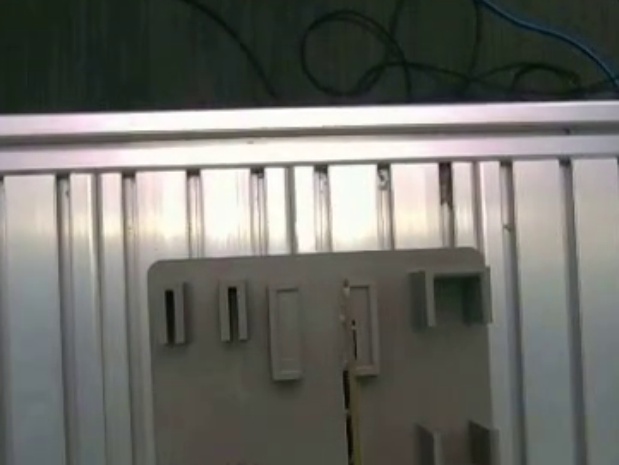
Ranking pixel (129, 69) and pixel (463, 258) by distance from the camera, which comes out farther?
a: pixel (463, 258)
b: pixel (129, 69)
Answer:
b
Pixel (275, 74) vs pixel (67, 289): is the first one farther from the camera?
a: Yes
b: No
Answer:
a
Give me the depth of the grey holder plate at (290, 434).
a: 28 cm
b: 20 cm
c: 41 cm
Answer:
c
